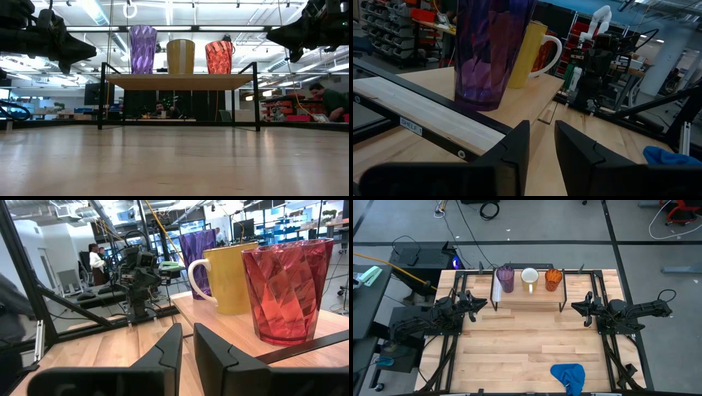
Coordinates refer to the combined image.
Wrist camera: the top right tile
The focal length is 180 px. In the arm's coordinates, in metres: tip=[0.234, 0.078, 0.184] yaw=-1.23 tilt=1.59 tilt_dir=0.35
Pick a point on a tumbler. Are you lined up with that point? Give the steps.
Tumbler: at (491, 49)
Spot straight below the gripper: (522, 193)
Offset right in the image: about -0.061 m
Offset up in the image: about 0.104 m
Image right, in the arm's axes = (cos(yaw), sin(yaw)) = (cos(-1.23), sin(-1.23)) = (0.334, -0.942)
Image up, in the arm's axes = (-sin(yaw), cos(yaw)) = (0.942, 0.334)
Move = offset right * image right + offset up * image up = -0.061 * (0.334, -0.942) + 0.104 * (0.942, 0.334) = (0.078, 0.092) m
Goal = tip + move = (0.234, 0.078) + (0.078, 0.092) = (0.312, 0.170) m
Length of the move = sqrt(0.078^2 + 0.092^2) = 0.121 m
Lined up (within 0.02 m)? 0.121 >= 0.02, so no
